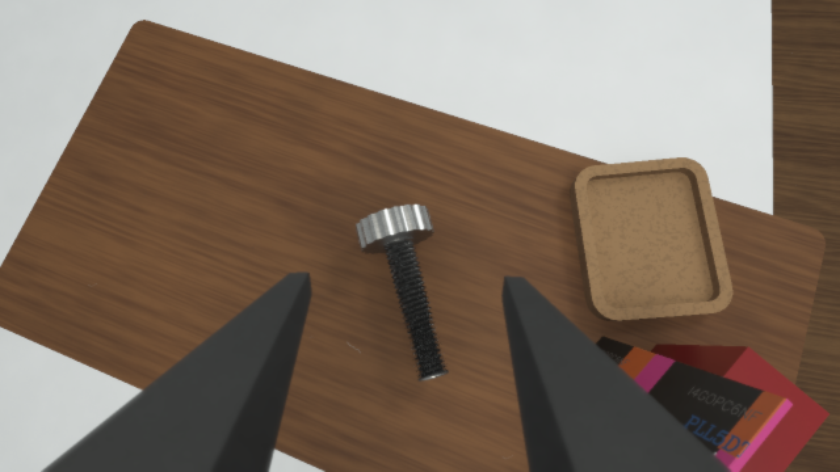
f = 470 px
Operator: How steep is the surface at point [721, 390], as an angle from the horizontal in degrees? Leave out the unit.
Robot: 76
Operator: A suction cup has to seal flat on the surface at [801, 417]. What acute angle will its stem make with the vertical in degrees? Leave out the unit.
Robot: 0
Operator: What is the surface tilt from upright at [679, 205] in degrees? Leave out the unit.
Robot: 90
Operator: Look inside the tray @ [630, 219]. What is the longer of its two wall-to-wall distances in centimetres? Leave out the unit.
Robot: 9
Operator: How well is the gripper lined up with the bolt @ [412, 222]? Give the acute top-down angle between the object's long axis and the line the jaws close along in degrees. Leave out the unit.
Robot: 74
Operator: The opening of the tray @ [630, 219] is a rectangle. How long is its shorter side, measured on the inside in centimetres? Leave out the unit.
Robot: 7
